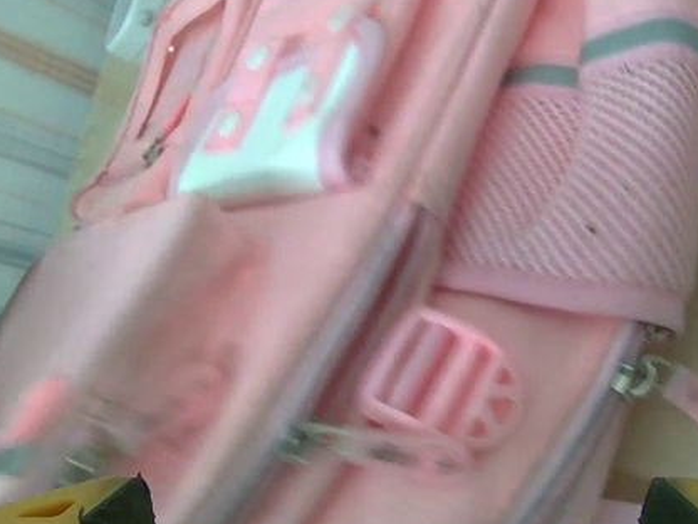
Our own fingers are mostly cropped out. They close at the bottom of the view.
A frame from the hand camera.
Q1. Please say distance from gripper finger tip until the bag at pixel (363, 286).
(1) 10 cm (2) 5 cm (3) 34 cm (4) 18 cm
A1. (1)

